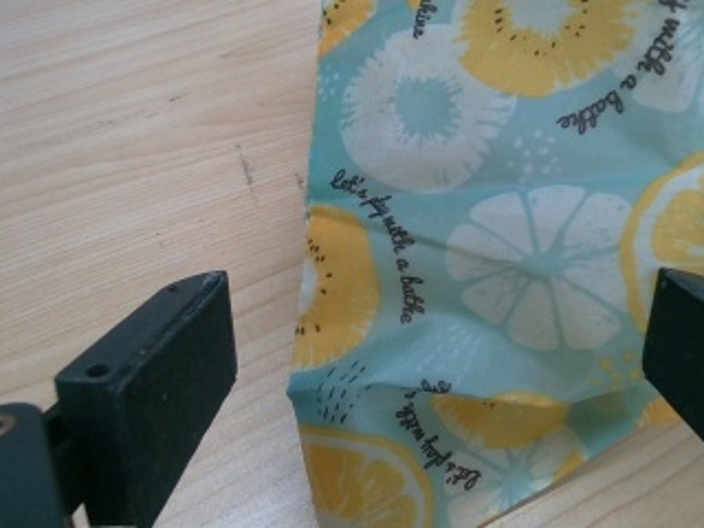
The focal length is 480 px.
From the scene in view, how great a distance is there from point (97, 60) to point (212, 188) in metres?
0.144

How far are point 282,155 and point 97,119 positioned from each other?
10.9 cm

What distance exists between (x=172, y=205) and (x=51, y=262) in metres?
0.052

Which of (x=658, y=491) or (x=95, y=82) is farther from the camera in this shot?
(x=95, y=82)

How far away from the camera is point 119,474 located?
2.47 inches

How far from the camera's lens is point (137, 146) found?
24.2 cm

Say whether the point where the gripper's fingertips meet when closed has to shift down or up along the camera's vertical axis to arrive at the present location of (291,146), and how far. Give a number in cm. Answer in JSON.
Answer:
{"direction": "up", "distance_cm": 6.3}

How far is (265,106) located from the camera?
24.9 cm

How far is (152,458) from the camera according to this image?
6.9 cm

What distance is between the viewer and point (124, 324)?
0.075 metres

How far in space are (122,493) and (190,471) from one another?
0.093 meters

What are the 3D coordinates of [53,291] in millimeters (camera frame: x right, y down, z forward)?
(-117, 11, 196)

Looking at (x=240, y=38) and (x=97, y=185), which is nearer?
(x=97, y=185)

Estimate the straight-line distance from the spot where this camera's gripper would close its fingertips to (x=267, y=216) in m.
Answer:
0.110

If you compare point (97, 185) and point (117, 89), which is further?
point (117, 89)

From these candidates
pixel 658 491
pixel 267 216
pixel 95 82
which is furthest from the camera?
pixel 95 82

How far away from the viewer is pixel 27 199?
23.0cm

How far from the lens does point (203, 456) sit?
15.0 centimetres

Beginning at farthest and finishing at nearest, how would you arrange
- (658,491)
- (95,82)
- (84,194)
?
(95,82) → (84,194) → (658,491)

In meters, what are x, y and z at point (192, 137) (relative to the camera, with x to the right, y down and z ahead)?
(-0.078, -0.062, 0.242)

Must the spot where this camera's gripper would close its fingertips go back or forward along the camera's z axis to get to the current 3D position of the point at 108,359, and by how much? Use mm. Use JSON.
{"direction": "back", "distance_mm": 47}

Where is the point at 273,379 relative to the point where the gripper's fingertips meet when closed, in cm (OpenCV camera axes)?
(-4.4, 3.1, 5.0)

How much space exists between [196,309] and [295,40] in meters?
0.243

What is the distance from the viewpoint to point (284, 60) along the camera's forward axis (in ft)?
0.892

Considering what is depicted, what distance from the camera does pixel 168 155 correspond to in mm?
236

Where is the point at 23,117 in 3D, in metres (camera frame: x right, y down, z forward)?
(-0.176, -0.078, 0.268)

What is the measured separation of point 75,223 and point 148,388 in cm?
17.8
